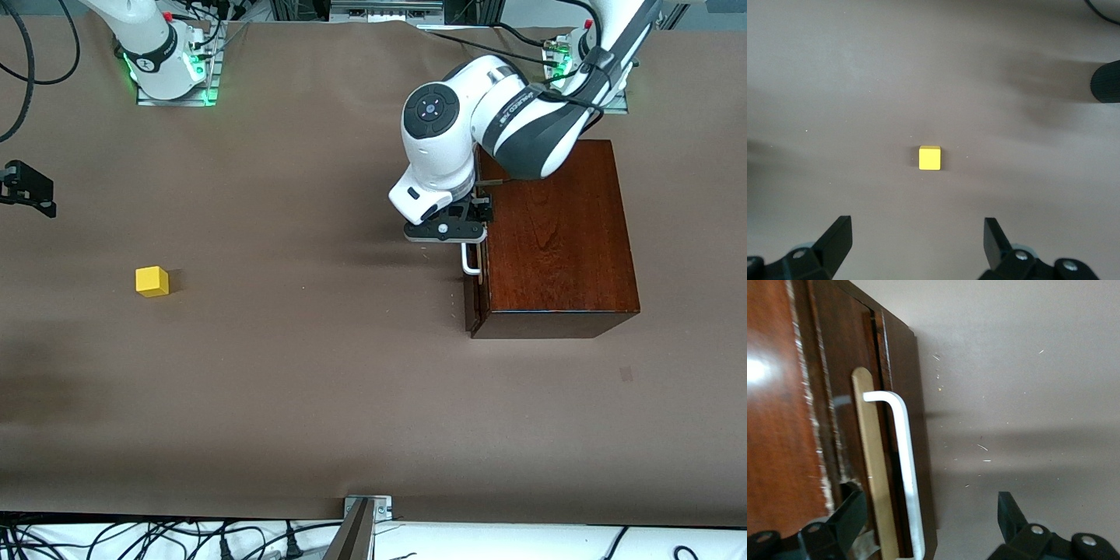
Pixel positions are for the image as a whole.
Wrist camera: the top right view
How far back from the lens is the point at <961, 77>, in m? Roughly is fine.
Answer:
Approx. 0.55 meters.
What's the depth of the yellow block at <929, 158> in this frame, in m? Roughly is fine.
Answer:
Approx. 0.53 meters.
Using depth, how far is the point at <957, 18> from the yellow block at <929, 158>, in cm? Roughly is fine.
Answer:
Approx. 34 centimeters.
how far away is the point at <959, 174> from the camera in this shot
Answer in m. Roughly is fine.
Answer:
Approx. 0.58 meters.
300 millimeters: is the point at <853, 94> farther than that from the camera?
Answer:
Yes.
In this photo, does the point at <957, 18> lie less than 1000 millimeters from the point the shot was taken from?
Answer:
Yes.
